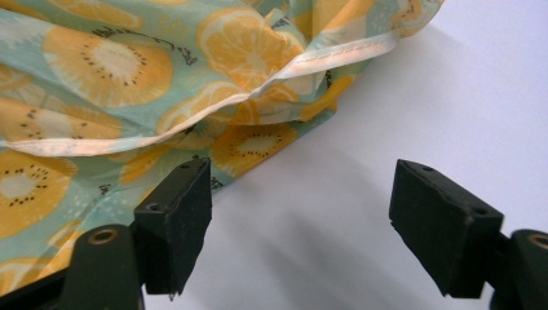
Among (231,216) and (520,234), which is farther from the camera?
(231,216)

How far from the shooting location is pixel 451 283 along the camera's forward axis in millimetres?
68

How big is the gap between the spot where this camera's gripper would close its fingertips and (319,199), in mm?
34

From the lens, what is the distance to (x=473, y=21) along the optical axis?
20.9cm

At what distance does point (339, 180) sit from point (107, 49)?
4.61 inches

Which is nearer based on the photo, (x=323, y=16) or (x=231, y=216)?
(x=323, y=16)

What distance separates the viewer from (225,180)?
0.138m

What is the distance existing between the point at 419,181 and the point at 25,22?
0.468 feet

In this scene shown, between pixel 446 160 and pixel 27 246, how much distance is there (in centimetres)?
19.5

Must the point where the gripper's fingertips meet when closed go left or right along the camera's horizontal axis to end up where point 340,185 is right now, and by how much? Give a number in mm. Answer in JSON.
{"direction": "right", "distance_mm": 25}

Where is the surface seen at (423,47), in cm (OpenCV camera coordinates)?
(10.4, -7.5, 19.3)

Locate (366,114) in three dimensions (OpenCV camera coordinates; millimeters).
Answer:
(54, -24, 164)

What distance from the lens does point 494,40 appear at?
0.199m

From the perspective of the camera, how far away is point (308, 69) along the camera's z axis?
92 millimetres

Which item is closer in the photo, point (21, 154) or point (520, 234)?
point (520, 234)

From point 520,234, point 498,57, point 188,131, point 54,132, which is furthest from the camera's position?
point 498,57

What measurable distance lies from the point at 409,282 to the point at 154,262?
11.0cm

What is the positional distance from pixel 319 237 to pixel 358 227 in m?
0.019

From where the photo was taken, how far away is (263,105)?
11.8 cm

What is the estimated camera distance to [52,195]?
114 millimetres

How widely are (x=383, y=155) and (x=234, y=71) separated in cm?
8.9

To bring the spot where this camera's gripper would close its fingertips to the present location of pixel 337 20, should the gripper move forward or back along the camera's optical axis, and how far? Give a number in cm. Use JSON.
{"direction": "back", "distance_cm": 1.9}

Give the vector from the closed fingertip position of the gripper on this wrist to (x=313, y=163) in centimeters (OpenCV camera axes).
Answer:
(1.2, -0.2, 3.6)

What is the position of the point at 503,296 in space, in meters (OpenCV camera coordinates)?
(0.050, 0.031, 0.061)

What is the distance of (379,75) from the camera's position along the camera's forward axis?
0.587 ft

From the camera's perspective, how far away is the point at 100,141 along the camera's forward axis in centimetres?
10.5

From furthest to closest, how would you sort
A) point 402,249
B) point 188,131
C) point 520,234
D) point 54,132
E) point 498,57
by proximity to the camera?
point 498,57 → point 188,131 → point 402,249 → point 54,132 → point 520,234
